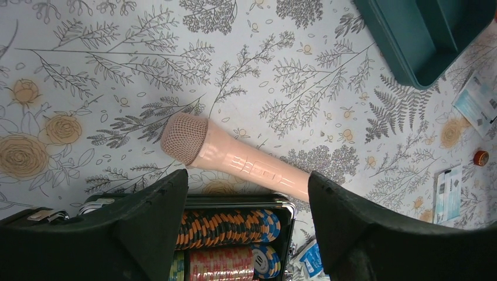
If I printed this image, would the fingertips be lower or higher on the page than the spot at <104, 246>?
higher
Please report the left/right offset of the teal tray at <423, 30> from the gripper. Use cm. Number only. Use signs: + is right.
+22.6
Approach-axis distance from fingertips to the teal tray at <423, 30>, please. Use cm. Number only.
23.7
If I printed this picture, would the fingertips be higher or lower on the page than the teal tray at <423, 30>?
lower
